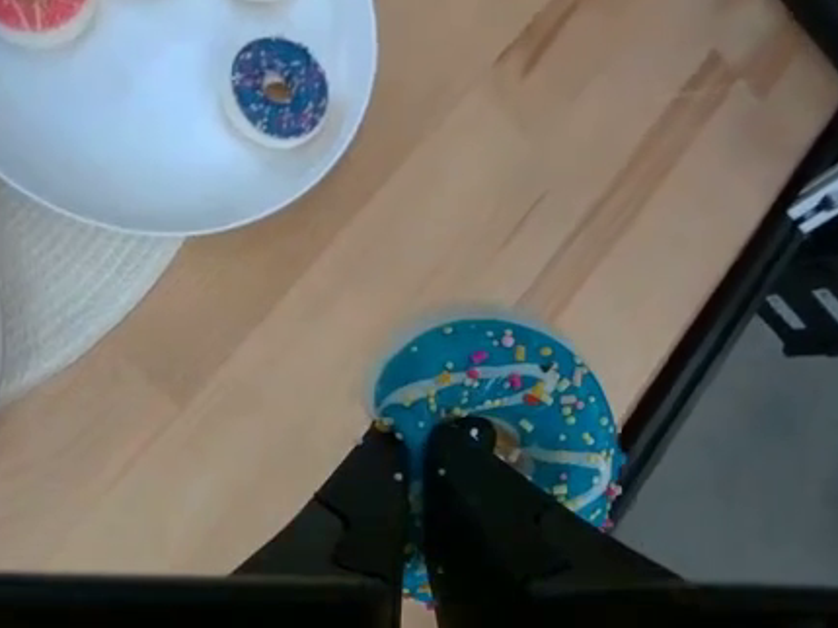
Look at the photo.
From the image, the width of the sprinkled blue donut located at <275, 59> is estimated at 44 mm.
